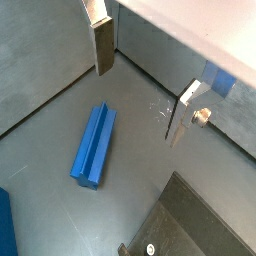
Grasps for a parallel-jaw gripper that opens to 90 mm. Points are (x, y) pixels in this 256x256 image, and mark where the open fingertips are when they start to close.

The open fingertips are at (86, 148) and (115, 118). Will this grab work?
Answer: No

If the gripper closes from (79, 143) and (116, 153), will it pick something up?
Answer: Yes

